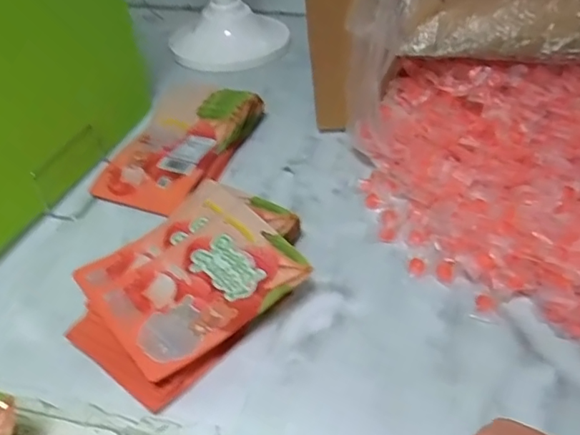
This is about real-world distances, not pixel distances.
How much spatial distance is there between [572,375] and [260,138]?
0.605m

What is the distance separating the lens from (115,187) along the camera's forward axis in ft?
2.668

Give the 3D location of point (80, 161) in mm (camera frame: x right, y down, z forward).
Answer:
(-331, -89, 851)

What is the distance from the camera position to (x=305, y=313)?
636 mm

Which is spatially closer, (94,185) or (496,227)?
(496,227)

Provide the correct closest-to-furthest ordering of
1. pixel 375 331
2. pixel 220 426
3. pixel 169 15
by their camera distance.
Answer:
pixel 220 426 → pixel 375 331 → pixel 169 15

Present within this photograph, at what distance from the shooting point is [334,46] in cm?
79.5

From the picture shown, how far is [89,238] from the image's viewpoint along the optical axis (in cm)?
76.3

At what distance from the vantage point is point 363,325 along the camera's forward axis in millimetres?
614

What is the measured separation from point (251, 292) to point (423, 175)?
1.022 feet

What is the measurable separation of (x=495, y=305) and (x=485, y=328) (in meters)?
0.039

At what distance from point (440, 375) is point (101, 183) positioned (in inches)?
22.31

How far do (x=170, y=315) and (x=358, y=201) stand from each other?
1.070ft

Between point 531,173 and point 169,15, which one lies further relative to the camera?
point 169,15

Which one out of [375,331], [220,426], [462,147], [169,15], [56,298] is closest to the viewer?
[220,426]

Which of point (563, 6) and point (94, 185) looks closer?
point (563, 6)

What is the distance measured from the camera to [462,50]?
2.438ft

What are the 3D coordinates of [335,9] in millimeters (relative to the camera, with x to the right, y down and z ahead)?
(65, -292, 744)

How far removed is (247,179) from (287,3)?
84.9 cm

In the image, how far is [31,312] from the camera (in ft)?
2.199

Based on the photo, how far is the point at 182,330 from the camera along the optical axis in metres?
0.591

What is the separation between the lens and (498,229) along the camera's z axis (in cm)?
63.5

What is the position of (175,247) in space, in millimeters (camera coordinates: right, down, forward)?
(-144, 38, 673)
